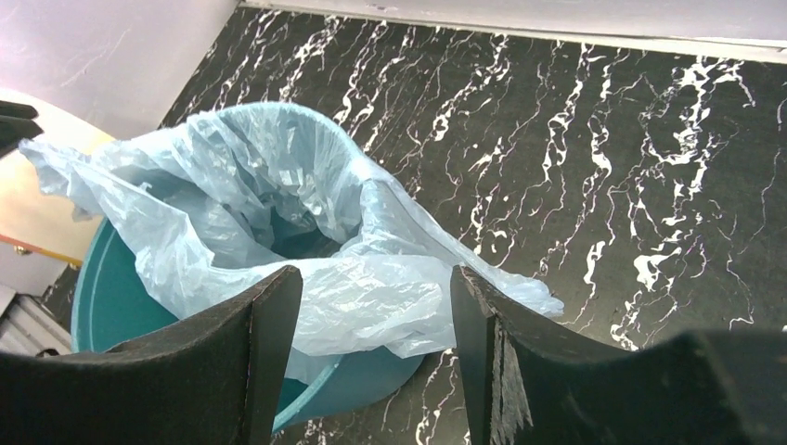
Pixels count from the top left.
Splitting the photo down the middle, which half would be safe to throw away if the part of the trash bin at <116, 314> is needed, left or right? Right.
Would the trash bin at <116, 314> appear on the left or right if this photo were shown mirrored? Right.
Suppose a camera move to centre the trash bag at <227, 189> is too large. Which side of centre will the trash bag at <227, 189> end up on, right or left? Right.
